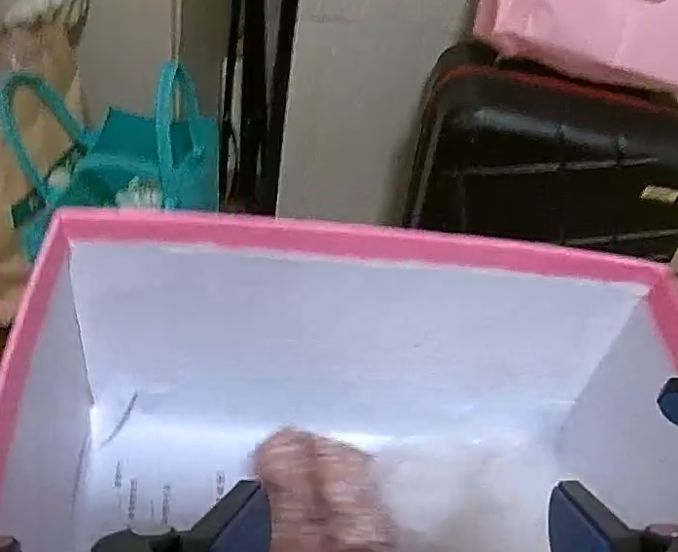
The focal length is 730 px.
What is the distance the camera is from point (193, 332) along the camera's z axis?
0.249 m

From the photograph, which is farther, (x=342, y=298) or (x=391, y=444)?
(x=391, y=444)

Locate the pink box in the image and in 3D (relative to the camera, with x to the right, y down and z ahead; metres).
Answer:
(357, 238), at (0.006, -0.012, 0.226)

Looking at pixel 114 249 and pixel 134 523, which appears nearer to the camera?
pixel 114 249

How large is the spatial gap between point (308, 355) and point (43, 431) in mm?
100

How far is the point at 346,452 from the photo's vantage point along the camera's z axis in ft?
0.767

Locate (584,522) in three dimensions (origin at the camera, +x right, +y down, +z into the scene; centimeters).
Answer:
(4.3, 4.3, 11.7)

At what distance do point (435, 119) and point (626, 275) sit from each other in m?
0.628

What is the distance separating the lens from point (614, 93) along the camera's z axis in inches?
32.82

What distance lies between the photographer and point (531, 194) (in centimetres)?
83.3

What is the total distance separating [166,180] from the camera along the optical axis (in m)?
0.830

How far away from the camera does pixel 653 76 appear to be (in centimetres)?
78.2

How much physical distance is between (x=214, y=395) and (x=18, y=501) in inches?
4.38

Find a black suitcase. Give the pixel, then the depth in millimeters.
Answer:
[556, 155], 798 millimeters

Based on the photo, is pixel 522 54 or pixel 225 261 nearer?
pixel 225 261

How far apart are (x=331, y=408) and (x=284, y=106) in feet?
2.305

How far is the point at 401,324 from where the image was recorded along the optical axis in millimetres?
249

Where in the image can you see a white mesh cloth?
(474,505)

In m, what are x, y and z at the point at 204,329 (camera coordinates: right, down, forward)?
(-0.046, 0.018, 0.248)

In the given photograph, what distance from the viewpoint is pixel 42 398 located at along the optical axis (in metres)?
0.196
